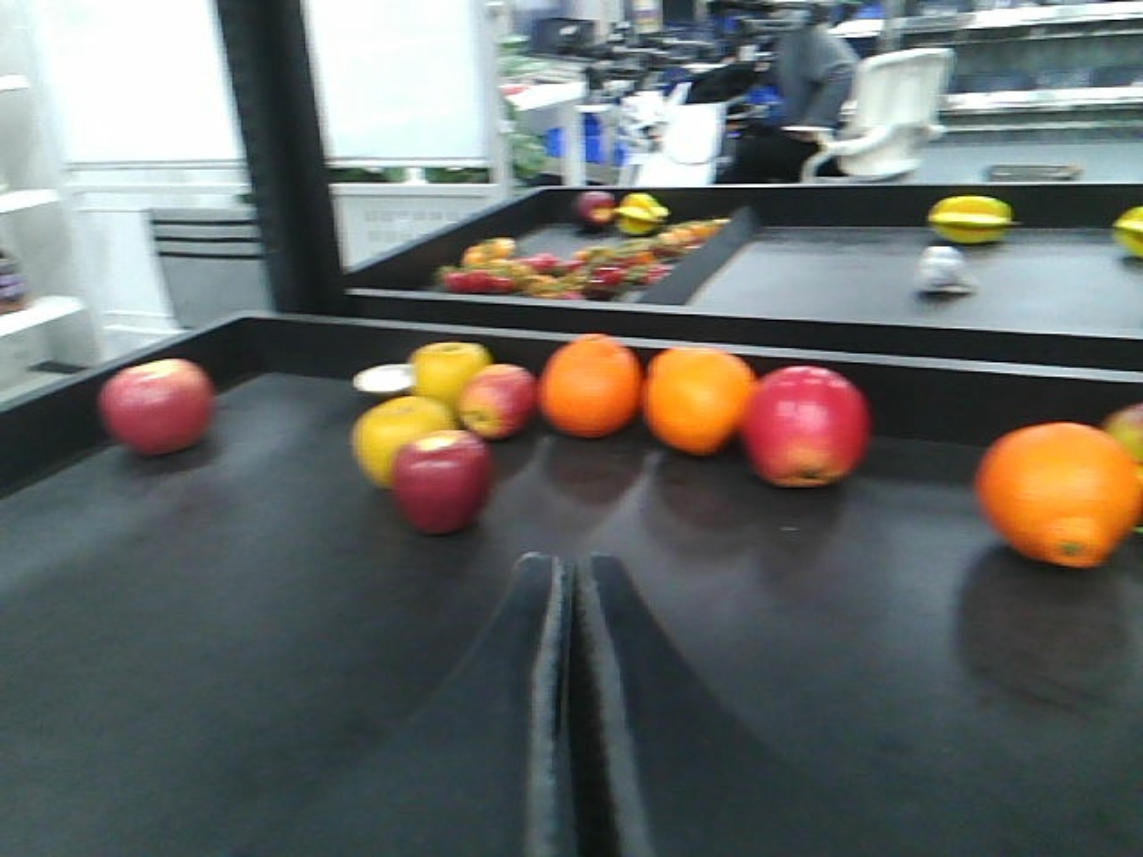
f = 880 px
Would the big apple @ (x=804, y=424) be in the half of this photo touching the neighbouring image if the neighbour went on the right?

yes

With only leftward moves allowed in the camera's view, which of the oranges @ (x=592, y=384) or the big apple @ (x=804, y=424) should be moved to close the gap between them?

the big apple

